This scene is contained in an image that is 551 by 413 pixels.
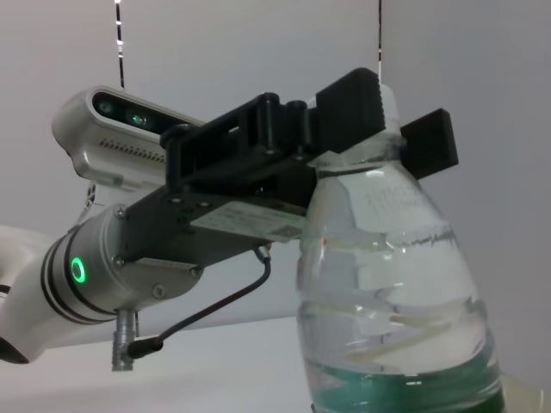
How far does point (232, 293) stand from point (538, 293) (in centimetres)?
43.5

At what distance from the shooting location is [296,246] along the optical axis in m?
0.837

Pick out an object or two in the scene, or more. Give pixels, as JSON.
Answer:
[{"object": "bottle", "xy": [387, 284]}]

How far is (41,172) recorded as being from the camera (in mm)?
714

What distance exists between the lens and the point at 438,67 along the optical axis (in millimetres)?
697

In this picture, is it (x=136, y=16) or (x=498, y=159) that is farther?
(x=136, y=16)

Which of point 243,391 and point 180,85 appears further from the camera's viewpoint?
point 180,85

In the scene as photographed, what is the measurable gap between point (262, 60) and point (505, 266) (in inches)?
17.31

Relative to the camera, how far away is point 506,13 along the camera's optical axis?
576 mm

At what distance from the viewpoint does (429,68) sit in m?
0.718

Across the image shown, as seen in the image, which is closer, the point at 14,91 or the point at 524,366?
the point at 524,366

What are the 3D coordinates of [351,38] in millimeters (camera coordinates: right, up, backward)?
(109, 263, -812)

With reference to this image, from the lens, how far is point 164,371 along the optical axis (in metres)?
0.644

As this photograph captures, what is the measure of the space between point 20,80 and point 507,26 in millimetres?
602

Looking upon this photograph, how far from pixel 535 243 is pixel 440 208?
168 millimetres

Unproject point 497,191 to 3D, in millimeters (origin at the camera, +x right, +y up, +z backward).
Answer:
(250, 19, -610)

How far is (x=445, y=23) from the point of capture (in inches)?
26.72

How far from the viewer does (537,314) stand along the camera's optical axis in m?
0.564
